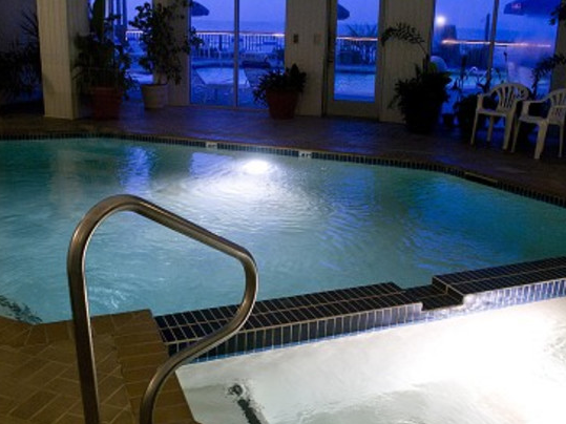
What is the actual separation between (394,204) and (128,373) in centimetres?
443

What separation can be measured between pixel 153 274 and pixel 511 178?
13.5ft

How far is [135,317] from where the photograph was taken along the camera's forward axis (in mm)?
3274

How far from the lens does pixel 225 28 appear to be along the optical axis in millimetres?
11928

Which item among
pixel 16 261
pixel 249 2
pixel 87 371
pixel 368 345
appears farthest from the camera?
pixel 249 2

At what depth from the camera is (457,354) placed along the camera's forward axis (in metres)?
3.71

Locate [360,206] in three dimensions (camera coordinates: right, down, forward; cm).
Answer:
(77, -6, 657)

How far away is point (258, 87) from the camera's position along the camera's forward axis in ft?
37.5

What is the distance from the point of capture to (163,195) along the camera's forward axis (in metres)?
6.69

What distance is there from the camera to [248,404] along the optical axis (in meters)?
3.12

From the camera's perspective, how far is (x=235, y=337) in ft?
11.1

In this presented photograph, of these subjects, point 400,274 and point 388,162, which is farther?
point 388,162

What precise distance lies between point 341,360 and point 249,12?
30.7 ft

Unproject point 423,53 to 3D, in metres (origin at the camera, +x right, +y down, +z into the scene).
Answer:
(2.28, -2.58, 10.82)

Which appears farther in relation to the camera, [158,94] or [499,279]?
[158,94]

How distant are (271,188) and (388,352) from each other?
12.1 ft

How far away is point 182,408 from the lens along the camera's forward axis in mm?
2493

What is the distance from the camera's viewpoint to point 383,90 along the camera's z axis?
36.7 feet

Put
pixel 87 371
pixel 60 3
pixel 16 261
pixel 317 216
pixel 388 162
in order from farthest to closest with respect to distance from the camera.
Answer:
1. pixel 60 3
2. pixel 388 162
3. pixel 317 216
4. pixel 16 261
5. pixel 87 371

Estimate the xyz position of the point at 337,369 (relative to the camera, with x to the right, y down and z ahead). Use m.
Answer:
(0.29, 0.83, 3.44)

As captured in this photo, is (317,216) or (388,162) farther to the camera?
(388,162)

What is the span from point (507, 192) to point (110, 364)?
5190 mm

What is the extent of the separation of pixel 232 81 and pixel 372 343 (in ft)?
30.4
